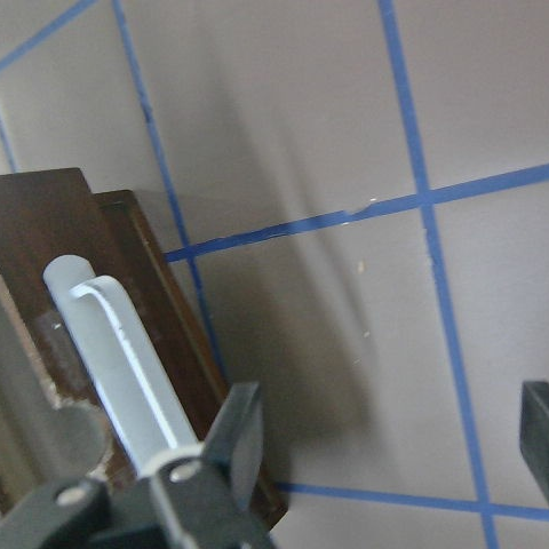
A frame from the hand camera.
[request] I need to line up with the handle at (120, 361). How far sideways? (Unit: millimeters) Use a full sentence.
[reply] Compared with the fingertips, the handle at (120, 361) sits off to the side by 150 mm to the left.
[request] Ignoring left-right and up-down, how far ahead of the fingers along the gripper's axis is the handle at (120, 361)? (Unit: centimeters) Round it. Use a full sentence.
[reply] Along where the gripper points, the separation between its tips and the handle at (120, 361) is 14 cm.
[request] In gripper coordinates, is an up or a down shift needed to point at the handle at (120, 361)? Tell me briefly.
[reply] Move the gripper down.
